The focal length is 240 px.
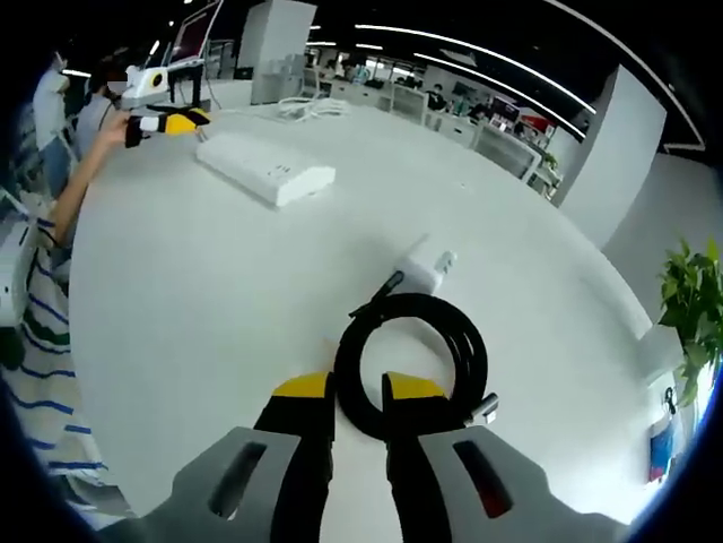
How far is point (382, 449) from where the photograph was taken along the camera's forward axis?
106 mm

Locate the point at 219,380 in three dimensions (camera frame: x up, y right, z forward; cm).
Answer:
(-6.2, -7.9, 10.8)

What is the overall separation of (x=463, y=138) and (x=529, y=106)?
3796mm

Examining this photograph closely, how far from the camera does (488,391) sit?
14.6cm

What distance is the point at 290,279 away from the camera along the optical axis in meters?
0.176

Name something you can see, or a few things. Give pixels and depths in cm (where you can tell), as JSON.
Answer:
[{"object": "charger", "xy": [425, 270], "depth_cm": 16.5}, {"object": "coiled cable", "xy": [412, 364]}]

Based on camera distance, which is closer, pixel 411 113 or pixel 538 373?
pixel 538 373

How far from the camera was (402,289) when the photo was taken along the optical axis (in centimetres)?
17.6

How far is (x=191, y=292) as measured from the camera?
0.459 ft

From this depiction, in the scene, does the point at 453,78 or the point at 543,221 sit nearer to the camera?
the point at 543,221

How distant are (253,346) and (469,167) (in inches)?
25.46

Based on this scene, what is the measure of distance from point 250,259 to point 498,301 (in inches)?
9.45

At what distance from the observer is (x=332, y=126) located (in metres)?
0.517

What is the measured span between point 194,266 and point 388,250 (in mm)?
174

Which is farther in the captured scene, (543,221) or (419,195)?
(543,221)

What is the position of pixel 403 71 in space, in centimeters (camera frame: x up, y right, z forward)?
(422.6, 93.8, 372.0)

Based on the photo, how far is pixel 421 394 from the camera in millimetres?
86

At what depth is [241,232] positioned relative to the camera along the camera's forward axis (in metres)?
0.197
